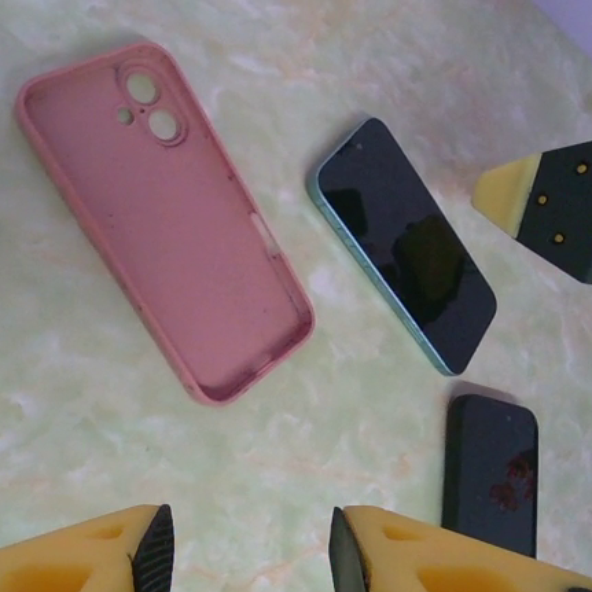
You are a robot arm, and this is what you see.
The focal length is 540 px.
Question: With pixel columns counted from the left edge, is the centre column minus the pink case at x=166, y=209's column negative or positive?
Answer: Positive.

Question: Would swinging the camera right bring the pink case at x=166, y=209 closer to the middle of the image?
Answer: No.

